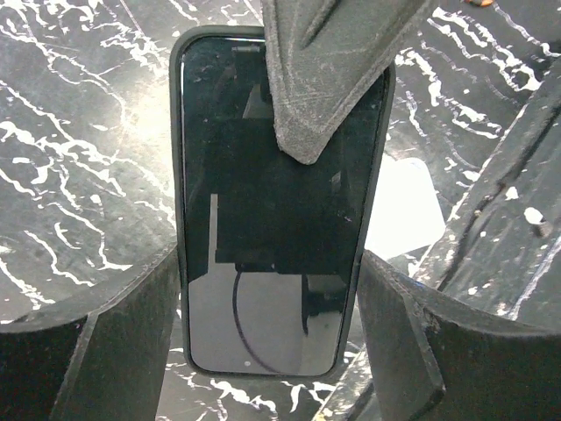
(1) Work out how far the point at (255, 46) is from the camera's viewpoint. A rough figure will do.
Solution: 11 cm
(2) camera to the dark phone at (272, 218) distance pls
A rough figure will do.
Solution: 13 cm
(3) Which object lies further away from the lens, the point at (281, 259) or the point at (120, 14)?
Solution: the point at (120, 14)
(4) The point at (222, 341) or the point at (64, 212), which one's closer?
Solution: the point at (222, 341)
